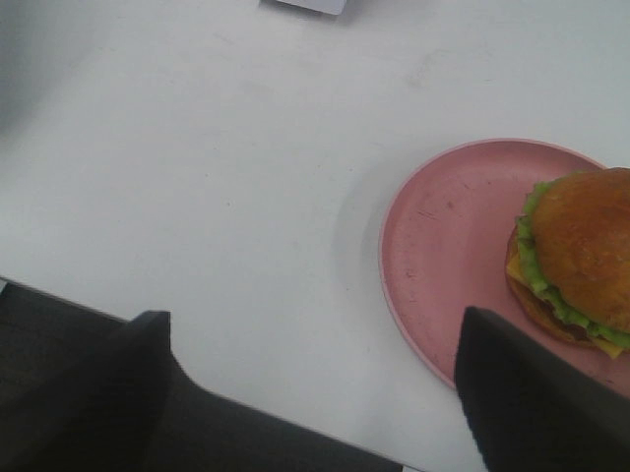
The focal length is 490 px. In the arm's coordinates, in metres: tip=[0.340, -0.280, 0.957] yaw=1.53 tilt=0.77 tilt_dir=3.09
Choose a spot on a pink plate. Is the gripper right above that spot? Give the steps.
Pink plate: at (449, 220)
Going straight down, the gripper lands at: (303, 397)
Error right in the picture ≈ 0.109 m
Error up in the picture ≈ 0.125 m
Picture right, in the arm's axes = (cos(yaw), sin(yaw)) = (cos(1.53), sin(1.53)) = (0.041, 0.999)
Picture up, in the arm's axes = (-sin(yaw), cos(yaw)) = (-0.999, 0.041)
Move = error right × picture right + error up × picture up = 0.109 × (0.041, 0.999) + 0.125 × (-0.999, 0.041) = (-0.120, 0.114) m
Goal = tip + move = (0.340, -0.280) + (-0.120, 0.114) = (0.220, -0.166) m
Distance to move = √((-0.120)² + 0.114²) = 0.166 m
Lined up (within 0.02 m)? 0.166 ≥ 0.02, so no
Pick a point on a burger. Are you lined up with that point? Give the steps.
Burger: at (567, 263)
Going straight down, the gripper lands at: (303, 397)
Error right in the picture ≈ 0.144 m
Error up in the picture ≈ 0.066 m
Picture right, in the arm's axes = (cos(yaw), sin(yaw)) = (cos(1.53), sin(1.53)) = (0.041, 0.999)
Picture up, in the arm's axes = (-sin(yaw), cos(yaw)) = (-0.999, 0.041)
Move = error right × picture right + error up × picture up = 0.144 × (0.041, 0.999) + 0.066 × (-0.999, 0.041) = (-0.060, 0.147) m
Goal = tip + move = (0.340, -0.280) + (-0.060, 0.147) = (0.280, -0.133) m
Distance to move = √((-0.060)² + 0.147²) = 0.159 m
Lined up (within 0.02 m)? 0.159 ≥ 0.02, so no
